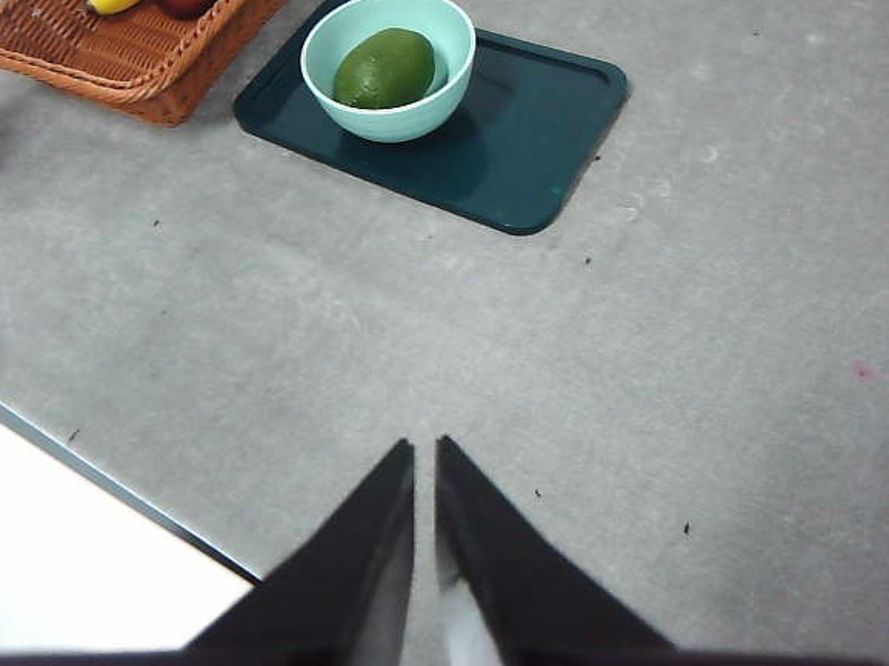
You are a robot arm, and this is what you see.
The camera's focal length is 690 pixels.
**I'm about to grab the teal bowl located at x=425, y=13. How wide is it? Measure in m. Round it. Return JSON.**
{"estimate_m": 0.12}

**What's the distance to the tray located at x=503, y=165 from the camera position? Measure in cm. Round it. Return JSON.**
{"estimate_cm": 49}

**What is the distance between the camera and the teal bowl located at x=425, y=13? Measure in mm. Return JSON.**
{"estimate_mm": 499}

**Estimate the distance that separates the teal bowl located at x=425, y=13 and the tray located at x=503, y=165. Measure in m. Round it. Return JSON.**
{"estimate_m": 0.12}

